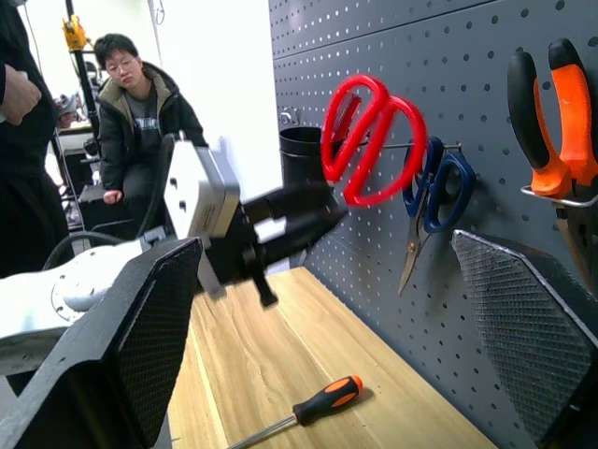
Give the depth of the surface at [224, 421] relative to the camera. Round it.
42 cm
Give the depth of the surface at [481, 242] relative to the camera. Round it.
9 cm
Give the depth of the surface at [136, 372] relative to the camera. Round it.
6 cm
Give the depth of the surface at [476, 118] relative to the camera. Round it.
31 cm
